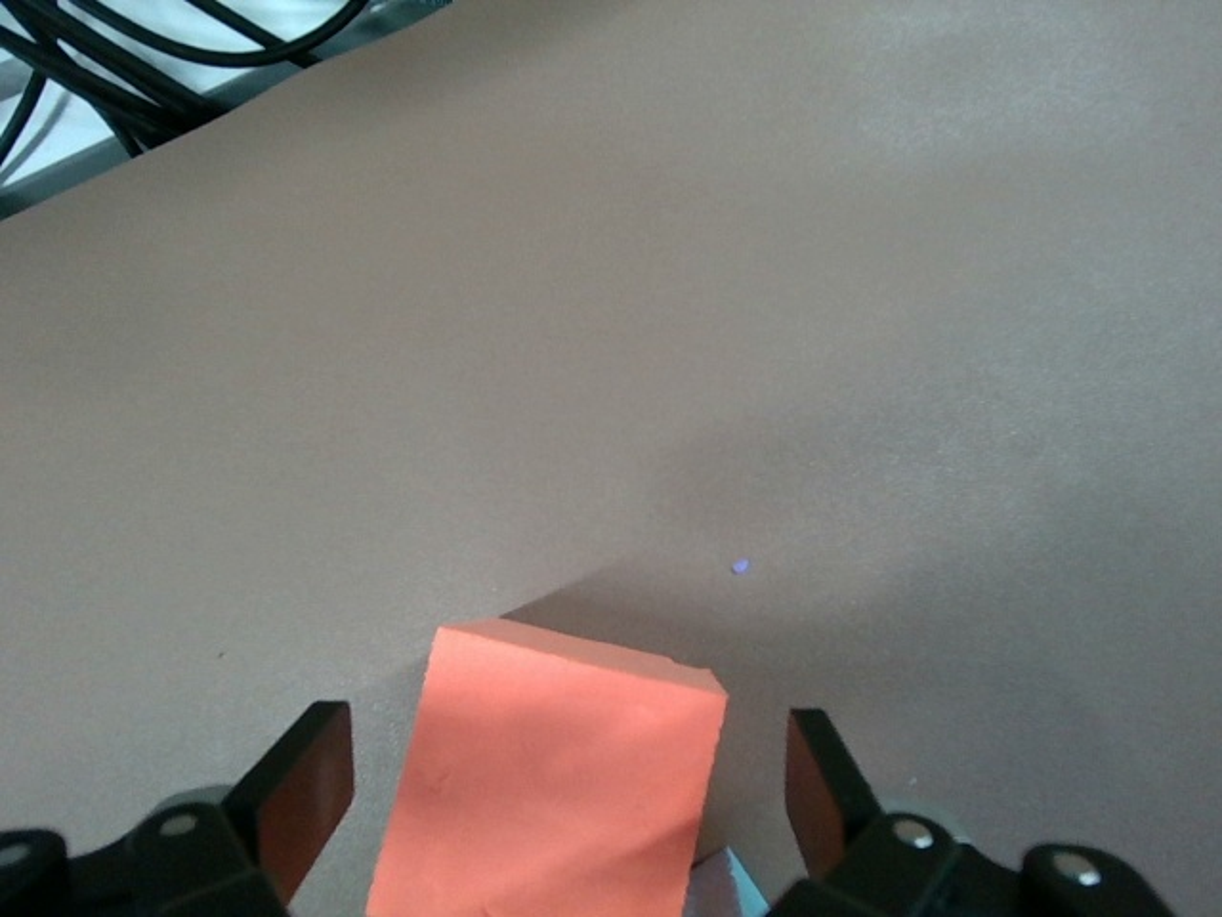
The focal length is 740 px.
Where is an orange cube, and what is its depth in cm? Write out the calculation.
Location: (554, 786)
Edges: (405, 761), (700, 825)
Size in pixels = √((700 - 405)² + (825 - 761)²) = 302 px
Physical size ≈ 6.1 cm
Depth = focal length × physical size / size in pixels = 740 × 6.1 / 302 = 14.9 cm
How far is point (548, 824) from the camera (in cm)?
14.7
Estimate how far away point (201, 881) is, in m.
0.09
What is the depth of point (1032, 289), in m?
0.22
